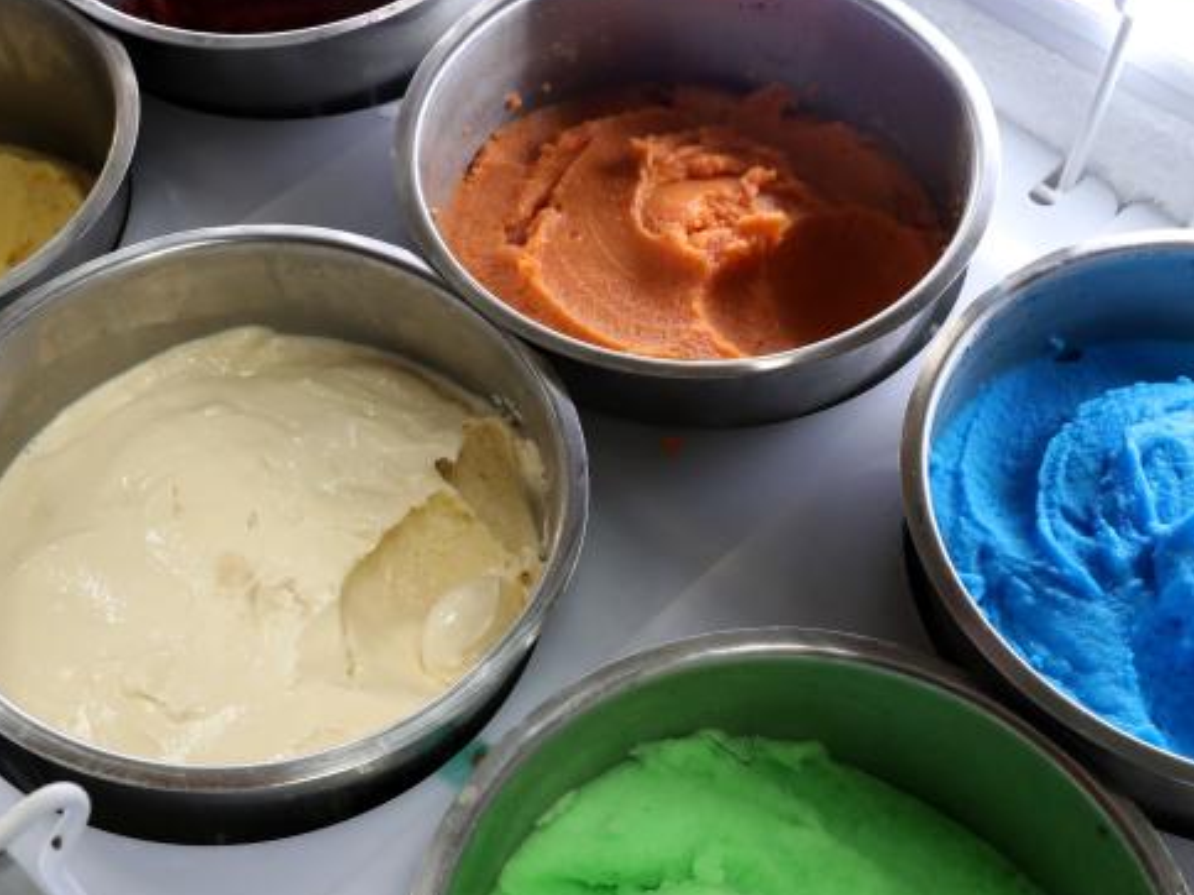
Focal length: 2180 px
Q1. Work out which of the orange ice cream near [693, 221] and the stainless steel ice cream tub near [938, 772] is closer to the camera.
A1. The stainless steel ice cream tub

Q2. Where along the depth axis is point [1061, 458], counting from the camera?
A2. About 630mm

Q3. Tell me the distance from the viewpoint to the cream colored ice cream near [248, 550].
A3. About 645mm

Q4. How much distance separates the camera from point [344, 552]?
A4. About 645mm

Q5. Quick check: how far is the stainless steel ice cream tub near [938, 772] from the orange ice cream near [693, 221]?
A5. About 208mm

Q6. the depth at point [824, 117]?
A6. About 739mm

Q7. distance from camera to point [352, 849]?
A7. About 592mm

